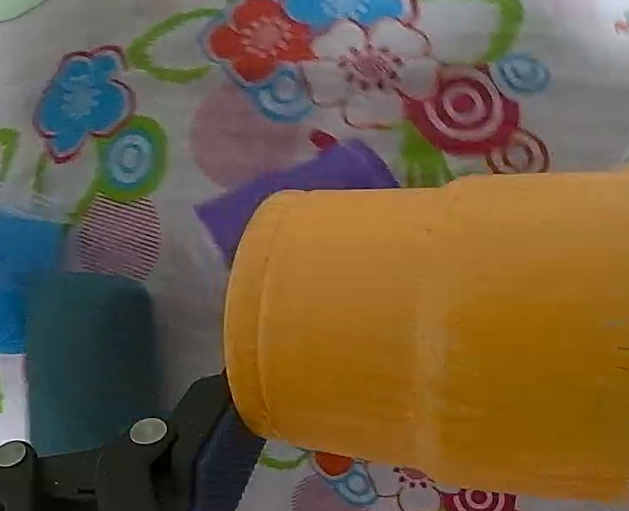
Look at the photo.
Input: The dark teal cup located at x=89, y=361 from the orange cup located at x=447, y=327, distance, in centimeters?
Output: 18 centimeters
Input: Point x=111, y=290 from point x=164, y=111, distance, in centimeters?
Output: 11 centimeters
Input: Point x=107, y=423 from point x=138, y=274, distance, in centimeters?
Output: 9 centimeters
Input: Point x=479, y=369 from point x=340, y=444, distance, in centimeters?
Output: 3 centimeters
